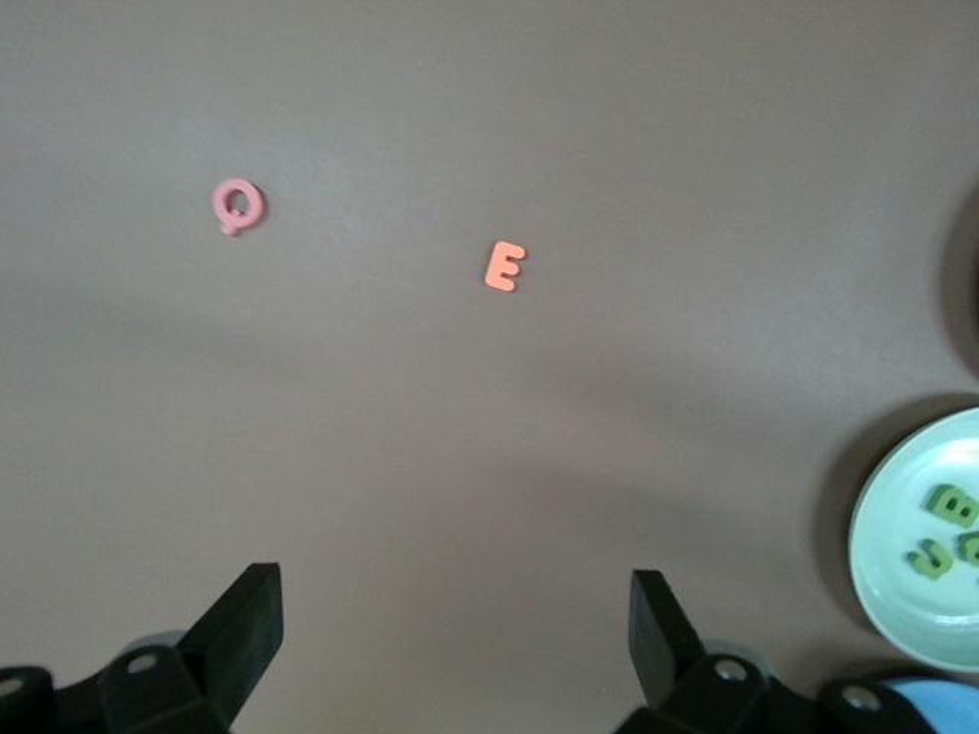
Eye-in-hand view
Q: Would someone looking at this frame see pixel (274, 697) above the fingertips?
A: No.
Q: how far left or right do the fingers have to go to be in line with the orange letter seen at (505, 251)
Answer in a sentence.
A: The off-center distance of the orange letter seen at (505, 251) from the gripper centerline is 1.7 centimetres right.
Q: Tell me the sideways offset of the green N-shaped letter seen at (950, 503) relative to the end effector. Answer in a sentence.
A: To line the gripper up with the green N-shaped letter seen at (950, 503), it needs to move 34.6 centimetres right.
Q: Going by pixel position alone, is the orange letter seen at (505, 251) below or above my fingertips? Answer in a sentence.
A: The orange letter seen at (505, 251) appears above the fingertips in the shot.
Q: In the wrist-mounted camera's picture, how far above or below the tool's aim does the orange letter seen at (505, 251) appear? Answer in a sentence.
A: The vertical component of the orange letter seen at (505, 251)'s offset from the gripper axis, in the wrist image, is 12.4 centimetres up.
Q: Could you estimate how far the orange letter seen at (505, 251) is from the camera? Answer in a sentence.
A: The distance from the camera to the orange letter seen at (505, 251) is 40.7 centimetres.
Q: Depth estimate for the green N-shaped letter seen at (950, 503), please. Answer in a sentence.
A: The green N-shaped letter seen at (950, 503) lies at roughly 43.2 centimetres from the camera.
